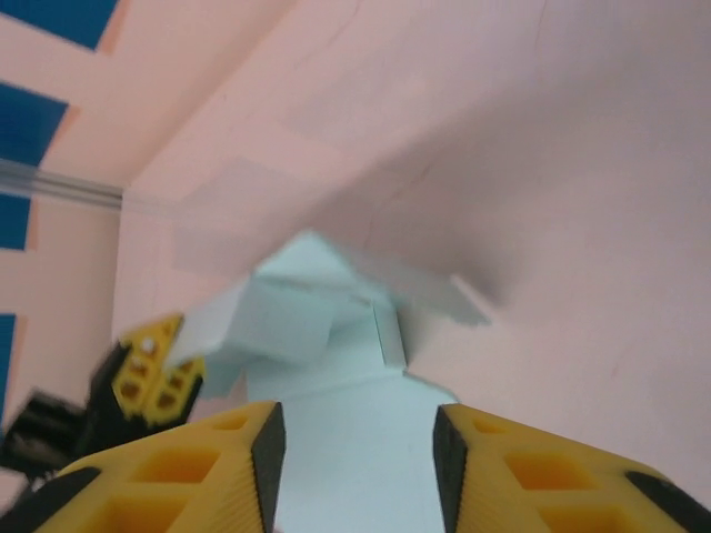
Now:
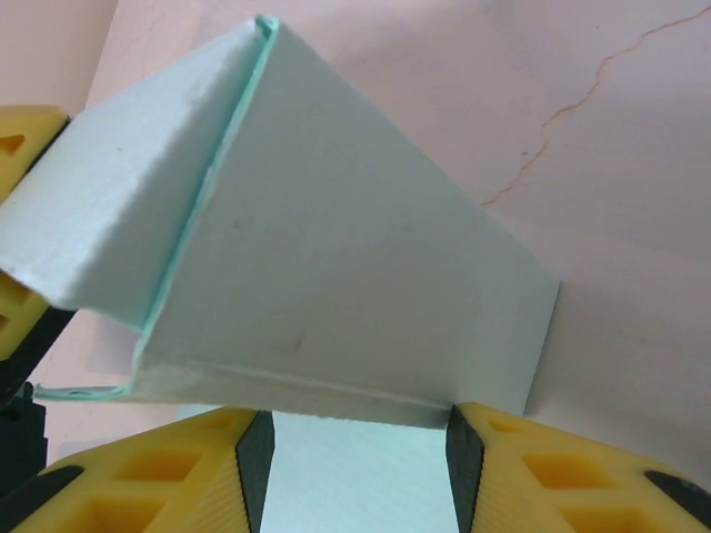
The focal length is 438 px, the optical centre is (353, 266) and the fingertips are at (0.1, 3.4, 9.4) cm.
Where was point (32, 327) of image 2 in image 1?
[188, 397]
